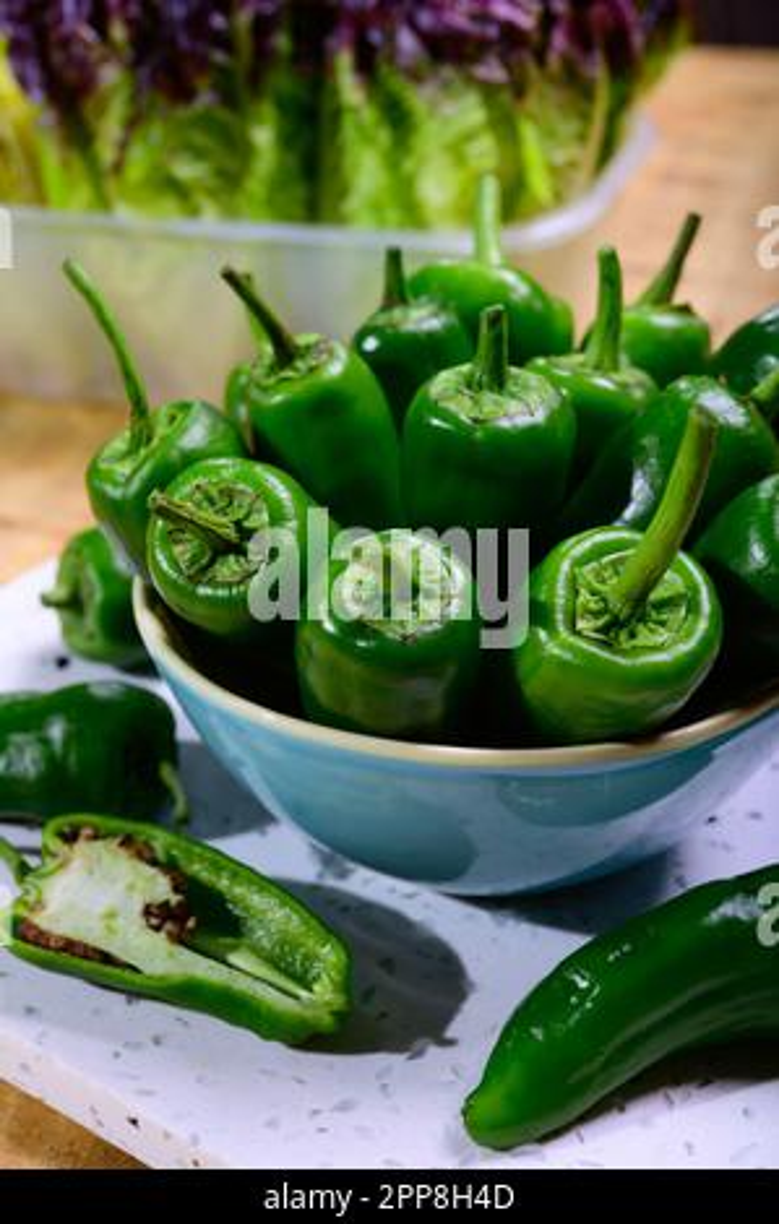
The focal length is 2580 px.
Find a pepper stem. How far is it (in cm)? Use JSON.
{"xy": [668, 519], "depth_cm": 41.5}
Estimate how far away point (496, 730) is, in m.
0.448
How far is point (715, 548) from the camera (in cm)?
45.0
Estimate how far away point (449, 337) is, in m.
0.484
